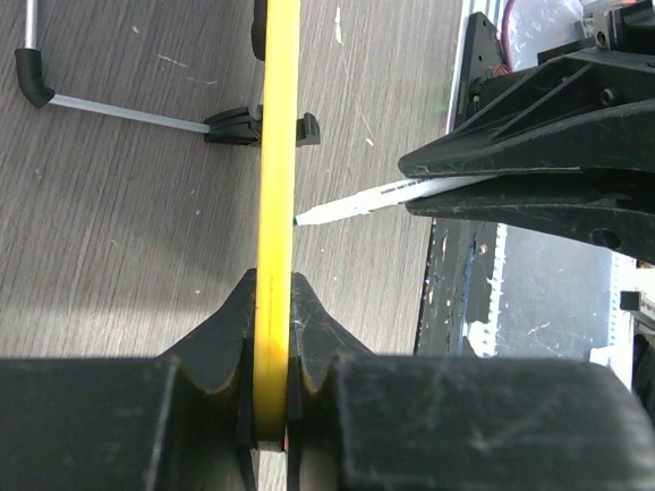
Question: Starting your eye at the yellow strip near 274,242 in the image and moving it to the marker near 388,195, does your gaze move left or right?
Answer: Right

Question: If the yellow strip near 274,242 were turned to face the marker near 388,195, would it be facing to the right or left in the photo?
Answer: Right

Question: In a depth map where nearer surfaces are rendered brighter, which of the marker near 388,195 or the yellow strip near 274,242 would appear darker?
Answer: The marker

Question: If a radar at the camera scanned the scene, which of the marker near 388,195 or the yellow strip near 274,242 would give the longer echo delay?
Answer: The marker

